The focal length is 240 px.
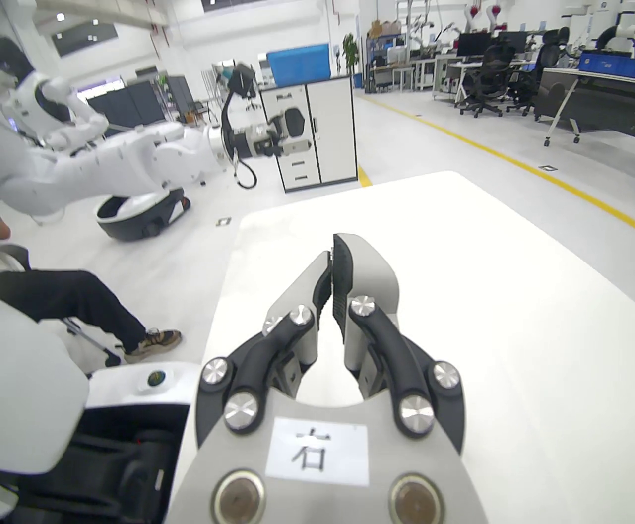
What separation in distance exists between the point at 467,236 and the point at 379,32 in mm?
6050

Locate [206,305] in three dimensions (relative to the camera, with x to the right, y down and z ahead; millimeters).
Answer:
(-726, 342, 1460)

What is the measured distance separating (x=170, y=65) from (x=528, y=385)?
273.20 inches

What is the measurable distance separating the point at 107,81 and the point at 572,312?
7.031m

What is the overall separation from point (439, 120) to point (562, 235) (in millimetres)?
3060

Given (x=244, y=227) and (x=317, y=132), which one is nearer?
(x=244, y=227)

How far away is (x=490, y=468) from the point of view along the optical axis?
19.0 cm

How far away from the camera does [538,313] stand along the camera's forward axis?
0.953ft

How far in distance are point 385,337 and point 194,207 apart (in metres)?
3.043

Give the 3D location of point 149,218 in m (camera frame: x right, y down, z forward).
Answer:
(-1.628, -0.307, 2.148)

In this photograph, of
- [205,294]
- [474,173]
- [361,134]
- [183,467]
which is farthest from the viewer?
[361,134]

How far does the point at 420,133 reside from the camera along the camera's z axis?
10.698 ft

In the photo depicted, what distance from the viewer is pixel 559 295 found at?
302 mm

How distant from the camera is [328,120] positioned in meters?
2.081

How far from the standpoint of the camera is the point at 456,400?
62mm

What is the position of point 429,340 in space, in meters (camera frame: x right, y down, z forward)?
(0.133, 0.111, 0.292)

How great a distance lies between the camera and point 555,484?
0.169 meters

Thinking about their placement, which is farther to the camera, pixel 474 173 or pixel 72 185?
pixel 474 173

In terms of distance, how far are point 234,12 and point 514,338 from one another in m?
6.746

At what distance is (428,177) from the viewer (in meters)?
0.618

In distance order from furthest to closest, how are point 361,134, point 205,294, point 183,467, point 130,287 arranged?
point 361,134
point 130,287
point 205,294
point 183,467

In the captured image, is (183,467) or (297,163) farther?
(297,163)

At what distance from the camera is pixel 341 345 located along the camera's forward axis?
0.309m
